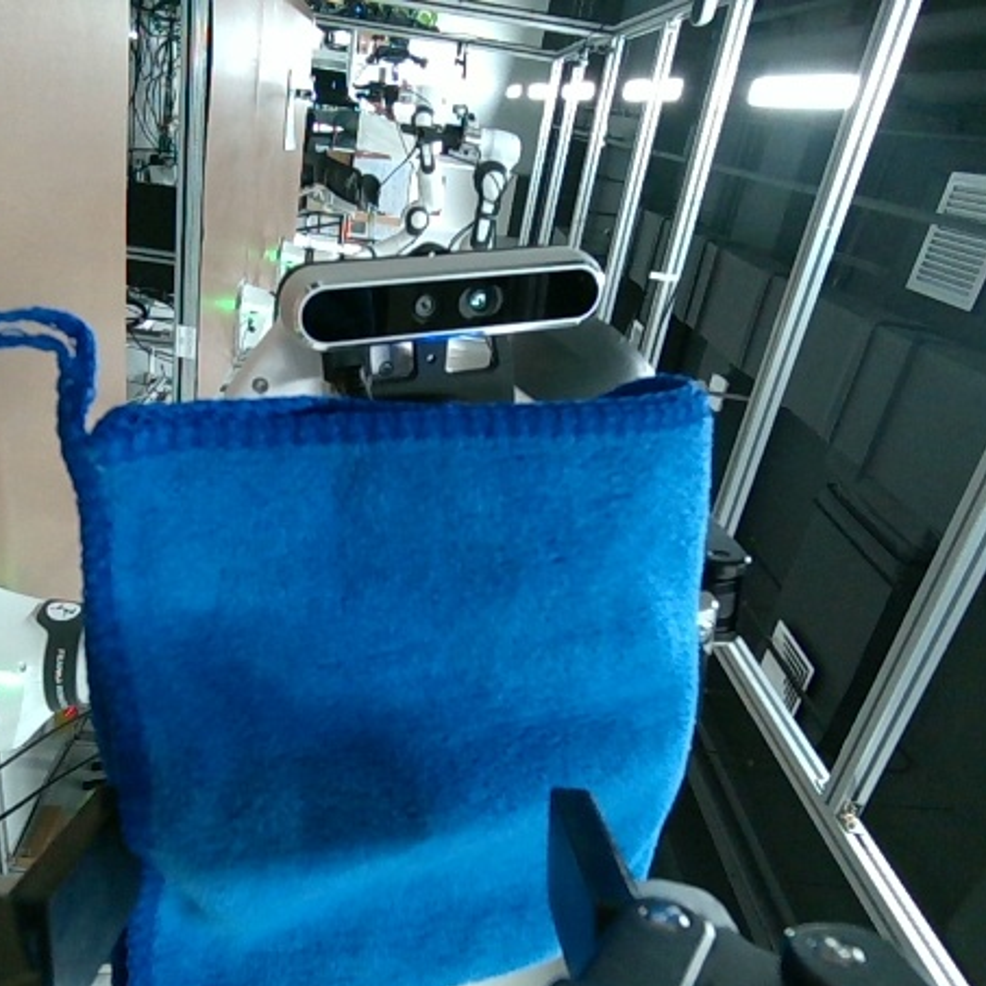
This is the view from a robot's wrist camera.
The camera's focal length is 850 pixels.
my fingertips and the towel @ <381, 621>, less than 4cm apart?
Nope
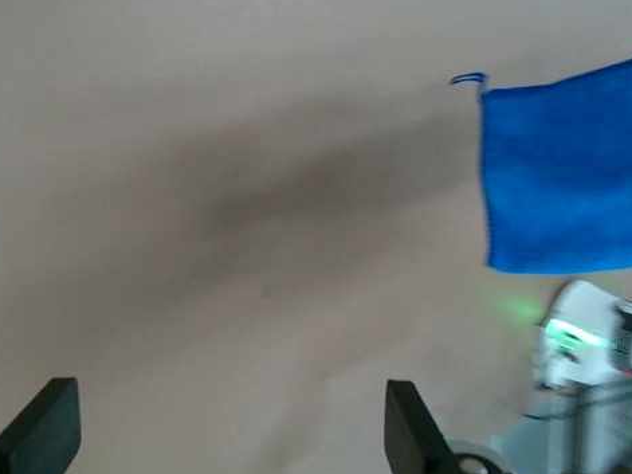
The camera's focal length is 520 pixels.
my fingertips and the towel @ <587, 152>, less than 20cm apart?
Nope
